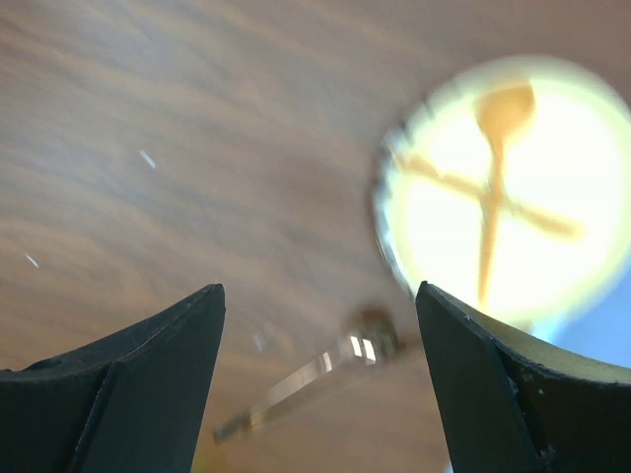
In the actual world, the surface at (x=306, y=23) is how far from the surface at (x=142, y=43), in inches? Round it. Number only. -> 5
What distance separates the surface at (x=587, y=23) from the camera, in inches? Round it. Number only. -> 12
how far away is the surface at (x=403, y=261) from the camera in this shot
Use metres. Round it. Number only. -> 0.31
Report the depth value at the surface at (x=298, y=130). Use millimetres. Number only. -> 313
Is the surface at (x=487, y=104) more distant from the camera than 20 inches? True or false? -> false
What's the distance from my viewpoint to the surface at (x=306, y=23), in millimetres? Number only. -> 295
